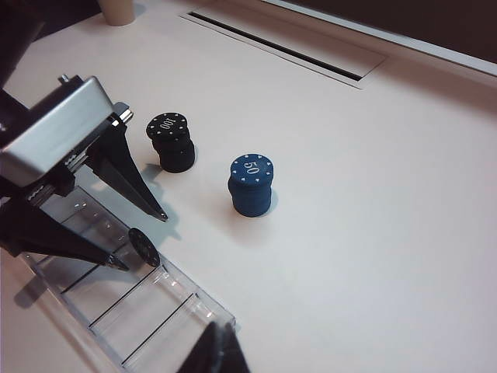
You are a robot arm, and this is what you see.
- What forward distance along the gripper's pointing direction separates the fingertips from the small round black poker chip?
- 159 mm in the pointing direction.
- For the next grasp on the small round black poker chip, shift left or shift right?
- That's left.
